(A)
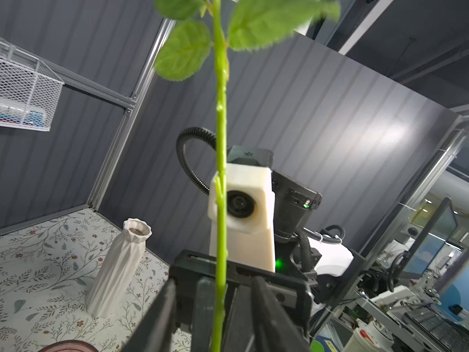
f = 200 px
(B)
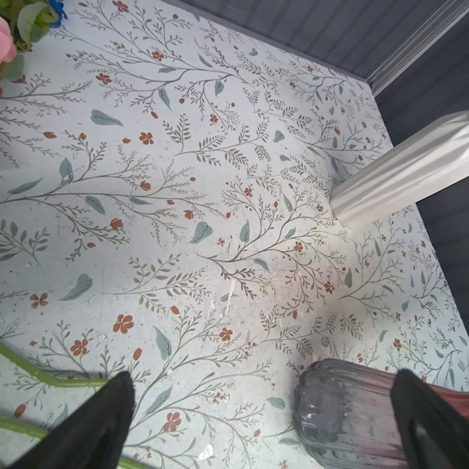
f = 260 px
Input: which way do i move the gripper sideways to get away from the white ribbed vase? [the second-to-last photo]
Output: right
